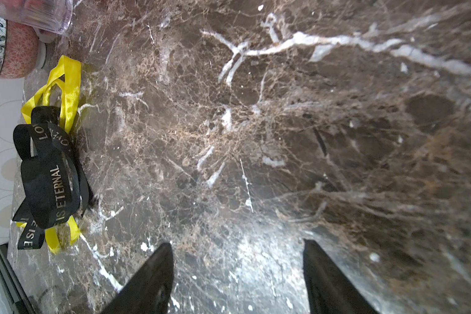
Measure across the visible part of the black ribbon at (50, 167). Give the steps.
Actual size ≈ 17.8 cm
Edges: (50, 227), (51, 106)
Size in the image = √((51 − 50)² + (227 − 106)²) = 121 px
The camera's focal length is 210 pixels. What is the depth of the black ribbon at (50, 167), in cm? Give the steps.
Distance from the camera = focal length × actual size ÷ size in the image = 210 × 17.8 ÷ 121 = 30.9 cm
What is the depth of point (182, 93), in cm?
18.5
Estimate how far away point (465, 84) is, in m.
0.089
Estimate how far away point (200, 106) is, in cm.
17.2
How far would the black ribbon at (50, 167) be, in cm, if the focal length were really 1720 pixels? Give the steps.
Distance from the camera = focal length × actual size ÷ size in the image = 1720 × 17.8 ÷ 121 = 253.0 cm
